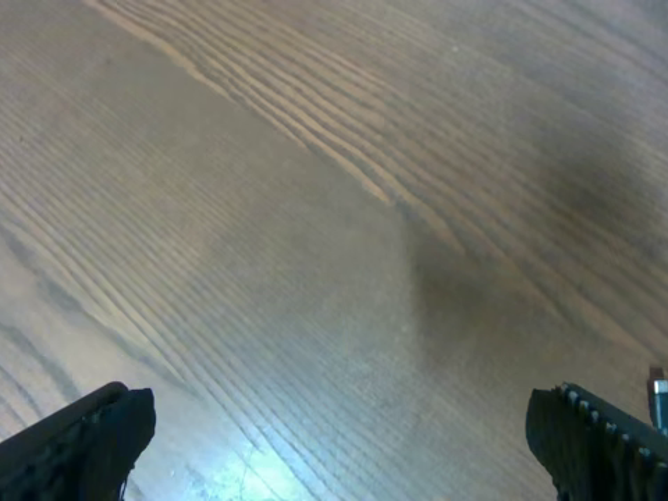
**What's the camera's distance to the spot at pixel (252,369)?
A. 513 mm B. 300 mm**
B

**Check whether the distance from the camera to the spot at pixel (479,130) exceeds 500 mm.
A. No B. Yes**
A

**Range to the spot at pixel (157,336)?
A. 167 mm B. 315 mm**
B

